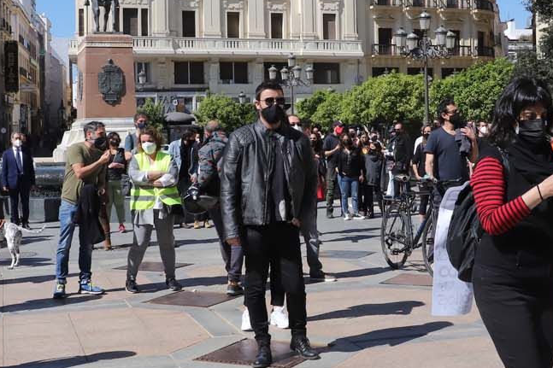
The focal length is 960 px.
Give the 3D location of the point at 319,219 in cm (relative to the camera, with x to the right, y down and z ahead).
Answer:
(85, 70, 1878)

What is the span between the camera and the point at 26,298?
9589mm

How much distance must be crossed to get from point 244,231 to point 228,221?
0.46 ft

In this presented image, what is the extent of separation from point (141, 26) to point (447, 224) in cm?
5833

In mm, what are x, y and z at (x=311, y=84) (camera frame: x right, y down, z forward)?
(2380, -6690, 64139)

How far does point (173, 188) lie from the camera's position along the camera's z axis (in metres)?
9.52

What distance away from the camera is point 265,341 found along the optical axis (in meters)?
6.38

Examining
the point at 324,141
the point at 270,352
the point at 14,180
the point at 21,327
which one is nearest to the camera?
the point at 270,352

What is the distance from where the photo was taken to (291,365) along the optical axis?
6.26 meters

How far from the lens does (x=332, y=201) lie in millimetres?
21231

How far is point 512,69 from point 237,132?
40.9 meters

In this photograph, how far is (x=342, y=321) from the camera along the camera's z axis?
7.83 m

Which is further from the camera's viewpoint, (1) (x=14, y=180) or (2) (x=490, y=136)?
(1) (x=14, y=180)

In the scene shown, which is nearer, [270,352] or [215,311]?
[270,352]

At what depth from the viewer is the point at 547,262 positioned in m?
3.80

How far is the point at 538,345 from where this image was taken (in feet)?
12.4

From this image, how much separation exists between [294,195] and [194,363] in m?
1.30

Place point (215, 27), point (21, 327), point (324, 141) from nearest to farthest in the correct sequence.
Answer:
point (21, 327), point (324, 141), point (215, 27)

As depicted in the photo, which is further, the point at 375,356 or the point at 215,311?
the point at 215,311

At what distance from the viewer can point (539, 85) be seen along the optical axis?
3946mm

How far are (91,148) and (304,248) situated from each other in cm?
448

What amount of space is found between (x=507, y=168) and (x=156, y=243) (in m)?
11.5

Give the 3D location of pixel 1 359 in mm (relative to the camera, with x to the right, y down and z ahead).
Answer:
(-1921, 1228, 6790)
